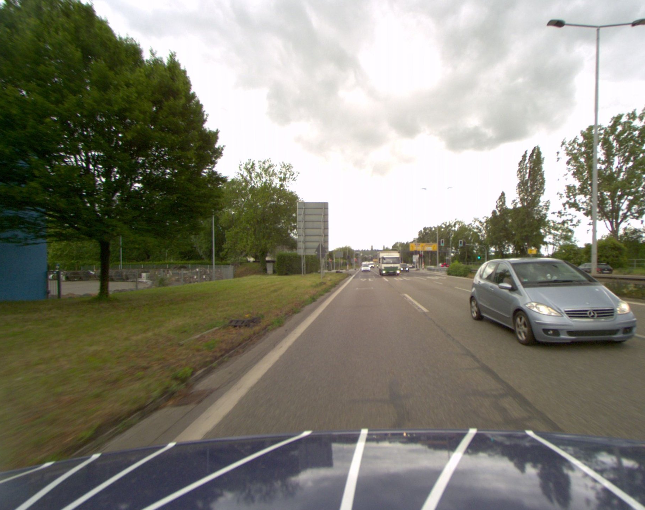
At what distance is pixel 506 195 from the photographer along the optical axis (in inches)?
2392

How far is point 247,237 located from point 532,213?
44623 millimetres

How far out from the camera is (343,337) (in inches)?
289

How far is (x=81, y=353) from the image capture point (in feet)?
20.5

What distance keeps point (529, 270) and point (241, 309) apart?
8.96m

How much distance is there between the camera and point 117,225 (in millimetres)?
11394

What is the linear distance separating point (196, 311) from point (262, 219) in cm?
3502

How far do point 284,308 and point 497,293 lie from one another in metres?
7.26

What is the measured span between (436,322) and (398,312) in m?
2.03

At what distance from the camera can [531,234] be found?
165 feet

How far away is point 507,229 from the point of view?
62.1m

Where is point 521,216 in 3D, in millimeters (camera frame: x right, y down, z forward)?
(33425, -6399, 49995)

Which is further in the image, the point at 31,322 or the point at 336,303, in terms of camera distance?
the point at 336,303

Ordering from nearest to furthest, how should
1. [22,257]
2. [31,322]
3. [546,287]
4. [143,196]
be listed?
[546,287]
[31,322]
[143,196]
[22,257]

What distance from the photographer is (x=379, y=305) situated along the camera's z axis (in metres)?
11.9

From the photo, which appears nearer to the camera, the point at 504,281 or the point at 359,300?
the point at 504,281

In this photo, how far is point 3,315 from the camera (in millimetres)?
10736

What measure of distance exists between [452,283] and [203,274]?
24613 mm

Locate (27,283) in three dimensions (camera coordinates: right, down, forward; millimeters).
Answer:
(-12911, 1342, 16170)

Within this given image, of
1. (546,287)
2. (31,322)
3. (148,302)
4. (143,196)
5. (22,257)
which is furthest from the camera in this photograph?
(22,257)

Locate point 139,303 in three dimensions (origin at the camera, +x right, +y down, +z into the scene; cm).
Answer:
(-685, 191, 1323)

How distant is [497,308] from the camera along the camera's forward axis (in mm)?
6281

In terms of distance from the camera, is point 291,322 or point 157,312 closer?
point 291,322
